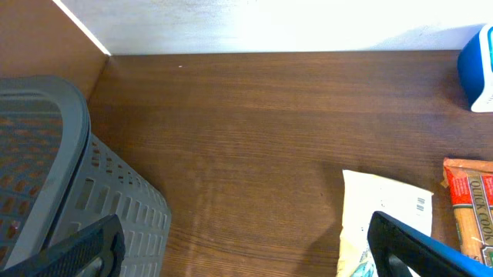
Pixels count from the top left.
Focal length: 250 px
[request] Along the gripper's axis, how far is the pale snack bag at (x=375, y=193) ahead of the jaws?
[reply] Around 210 millimeters
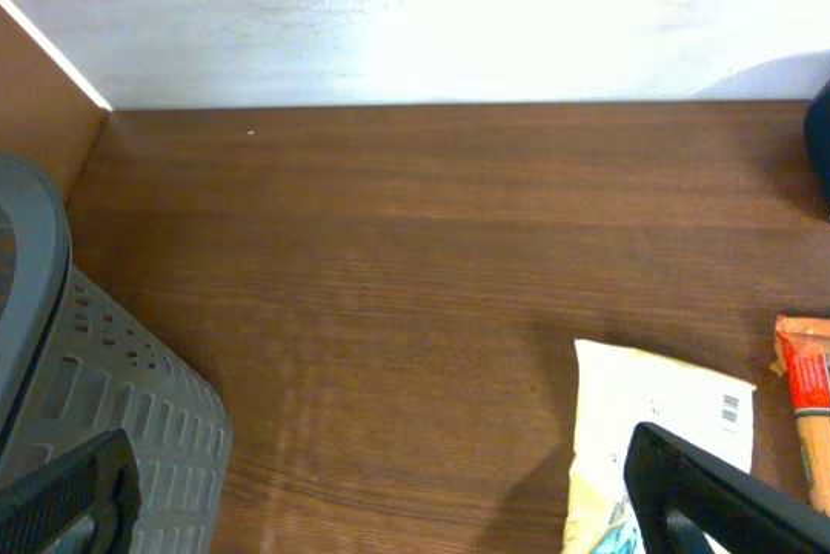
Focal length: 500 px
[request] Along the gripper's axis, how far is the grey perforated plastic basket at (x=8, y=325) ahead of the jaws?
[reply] Around 74 millimeters
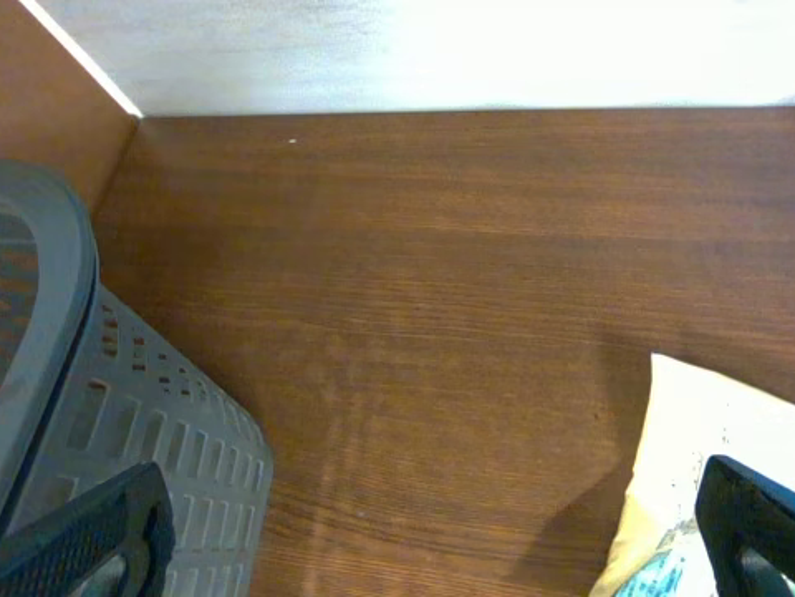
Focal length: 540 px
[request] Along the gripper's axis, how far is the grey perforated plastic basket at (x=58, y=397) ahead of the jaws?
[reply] Around 74 millimeters
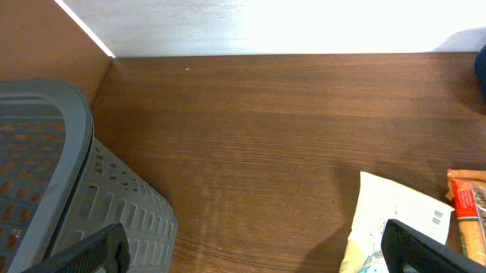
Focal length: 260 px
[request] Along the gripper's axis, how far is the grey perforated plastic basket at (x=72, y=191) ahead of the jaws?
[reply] Around 74 millimeters
